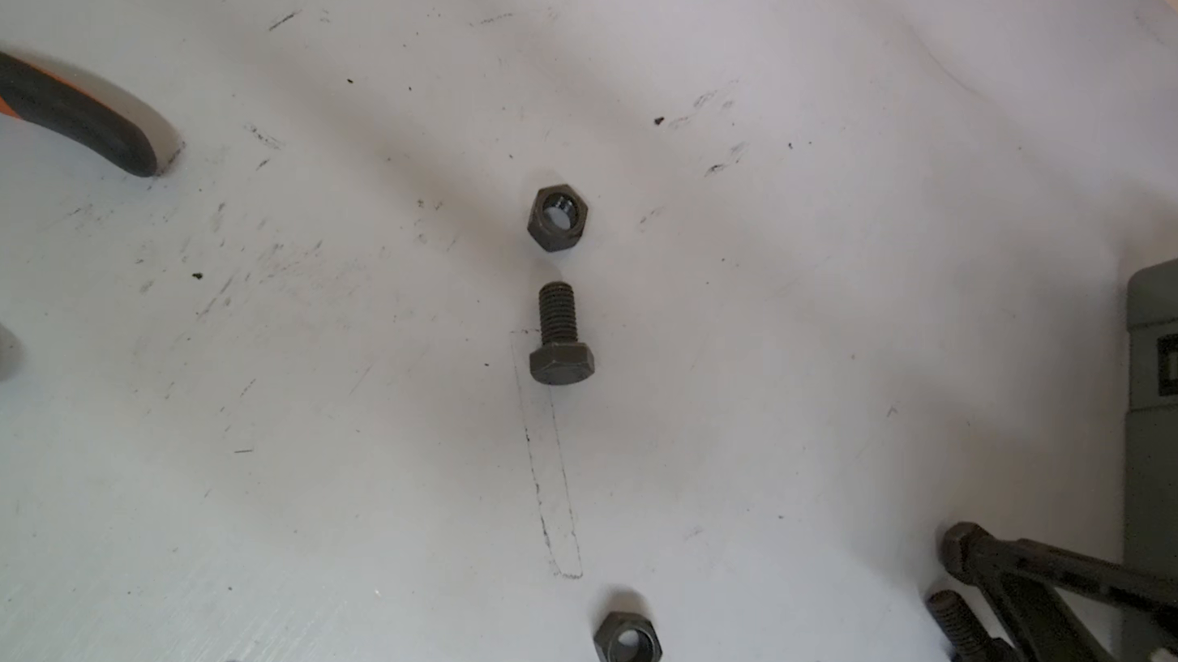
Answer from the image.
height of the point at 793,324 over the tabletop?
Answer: 0.000 meters.
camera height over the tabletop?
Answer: 0.201 meters.
